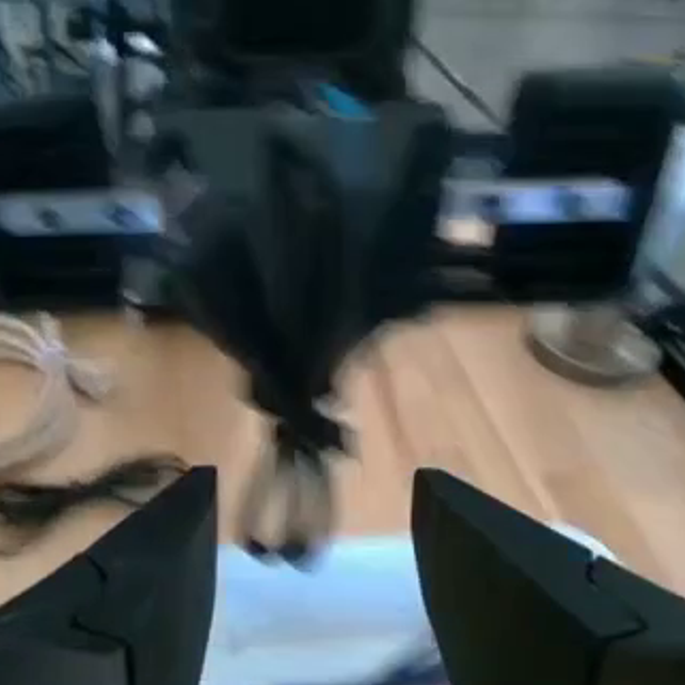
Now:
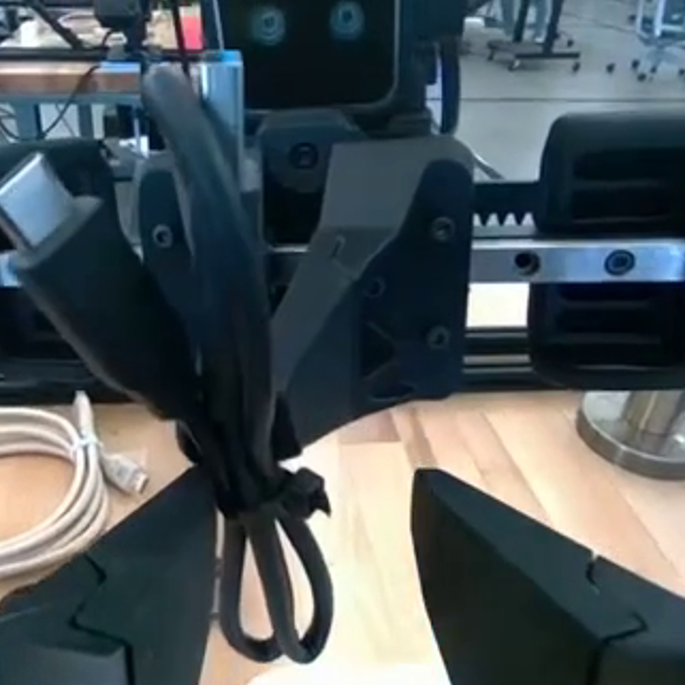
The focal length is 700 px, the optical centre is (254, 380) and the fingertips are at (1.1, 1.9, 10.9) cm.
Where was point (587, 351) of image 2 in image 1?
[539, 277]
